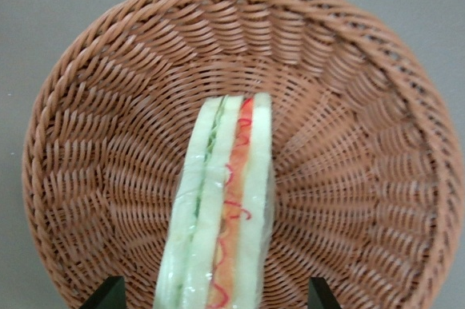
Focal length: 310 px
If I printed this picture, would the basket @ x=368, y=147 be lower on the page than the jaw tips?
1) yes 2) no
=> 2)
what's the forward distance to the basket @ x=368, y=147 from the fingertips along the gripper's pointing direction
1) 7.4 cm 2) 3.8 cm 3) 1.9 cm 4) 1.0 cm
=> 1)
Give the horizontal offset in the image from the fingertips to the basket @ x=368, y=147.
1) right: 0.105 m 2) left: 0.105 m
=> 1)
